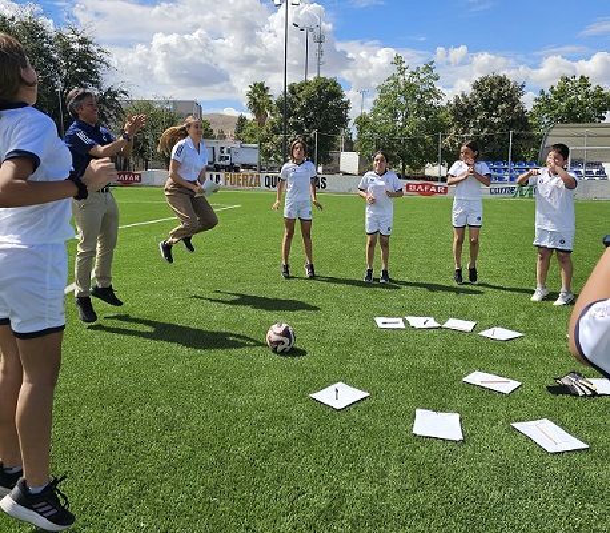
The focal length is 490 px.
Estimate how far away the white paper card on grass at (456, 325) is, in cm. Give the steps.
Endpoints: (444, 322), (474, 328)
Actual size ≈ 33.7 cm
Size in pixels = √((474 − 444)² + (328 − 322)²) = 31 px
Distance = focal length × actual size / size in pixels = 490 × 33.7 / 31 = 532.7 cm
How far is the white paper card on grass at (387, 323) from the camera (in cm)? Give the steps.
Endpoints: (375, 322), (404, 323)
Actual size ≈ 32.9 cm
Size in pixels = √((404 − 375)² + (323 − 322)²) = 29 px
Distance = focal length × actual size / size in pixels = 490 × 32.9 / 29 = 555.9 cm
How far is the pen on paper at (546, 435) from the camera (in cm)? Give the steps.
Endpoints: (536, 425), (557, 445)
Actual size ≈ 18.7 cm
Size in pixels = √((557 − 536)² + (445 − 425)²) = 29 px
Distance = focal length × actual size / size in pixels = 490 × 18.7 / 29 = 316.0 cm
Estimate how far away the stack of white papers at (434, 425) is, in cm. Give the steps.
Endpoints: (413, 423), (462, 429)
Actual size ≈ 32.9 cm
Size in pixels = √((462 − 413)² + (429 − 423)²) = 49 px
Distance = focal length × actual size / size in pixels = 490 × 32.9 / 49 = 329.0 cm
